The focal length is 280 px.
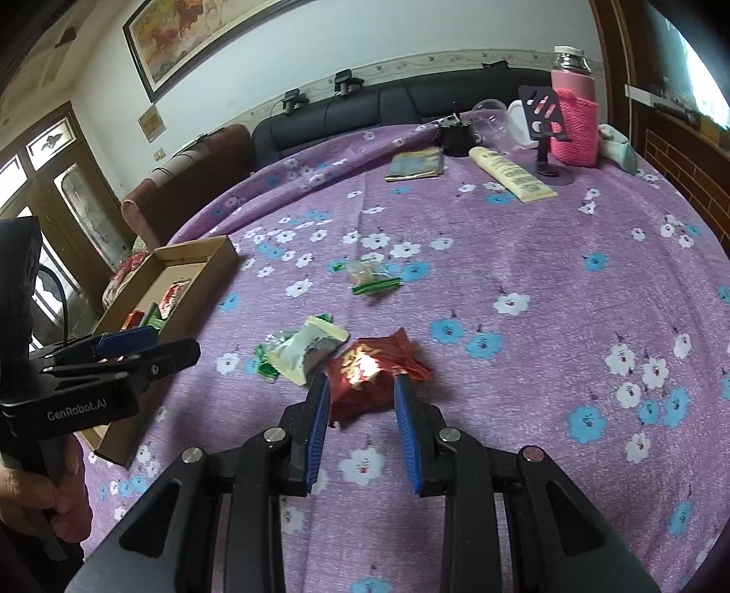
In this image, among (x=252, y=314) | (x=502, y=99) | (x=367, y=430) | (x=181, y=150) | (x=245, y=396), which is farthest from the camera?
(x=181, y=150)

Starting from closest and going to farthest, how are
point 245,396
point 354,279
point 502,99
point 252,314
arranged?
point 245,396 → point 354,279 → point 252,314 → point 502,99

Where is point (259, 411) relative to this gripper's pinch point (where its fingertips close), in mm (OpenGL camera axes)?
(-74, -37, -52)

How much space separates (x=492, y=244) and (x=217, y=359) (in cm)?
26.8

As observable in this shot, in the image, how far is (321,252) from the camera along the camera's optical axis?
0.950ft

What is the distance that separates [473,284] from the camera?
20.4cm

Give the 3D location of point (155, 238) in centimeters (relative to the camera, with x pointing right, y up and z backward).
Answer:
(-100.1, 33.7, -106.1)

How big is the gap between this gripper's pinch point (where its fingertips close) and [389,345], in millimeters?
34

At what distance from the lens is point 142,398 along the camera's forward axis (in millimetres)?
203

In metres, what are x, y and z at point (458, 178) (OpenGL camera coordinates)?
(0.126, 0.170, -0.323)

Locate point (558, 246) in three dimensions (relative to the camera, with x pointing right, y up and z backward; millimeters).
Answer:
(171, 54, -198)

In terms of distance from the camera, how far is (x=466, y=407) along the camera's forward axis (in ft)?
0.47

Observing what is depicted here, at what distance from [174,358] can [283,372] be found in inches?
2.94

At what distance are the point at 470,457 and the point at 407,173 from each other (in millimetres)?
380

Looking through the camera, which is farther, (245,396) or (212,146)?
(212,146)

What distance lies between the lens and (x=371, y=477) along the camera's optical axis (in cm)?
13.3

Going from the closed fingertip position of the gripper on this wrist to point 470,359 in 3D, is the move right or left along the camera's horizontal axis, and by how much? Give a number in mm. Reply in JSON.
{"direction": "right", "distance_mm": 66}

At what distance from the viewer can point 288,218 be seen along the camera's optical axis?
0.38m

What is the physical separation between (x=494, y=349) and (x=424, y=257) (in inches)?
4.24

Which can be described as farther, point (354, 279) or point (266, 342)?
point (354, 279)

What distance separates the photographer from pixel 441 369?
0.17 meters

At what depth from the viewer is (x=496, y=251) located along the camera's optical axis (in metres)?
0.22

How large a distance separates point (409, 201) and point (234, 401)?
0.918 feet

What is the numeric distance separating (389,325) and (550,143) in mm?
387

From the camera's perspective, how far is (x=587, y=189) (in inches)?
9.21

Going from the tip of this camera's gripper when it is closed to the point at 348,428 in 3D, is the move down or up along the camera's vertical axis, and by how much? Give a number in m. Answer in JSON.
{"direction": "down", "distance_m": 0.035}

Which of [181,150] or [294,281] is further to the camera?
[181,150]
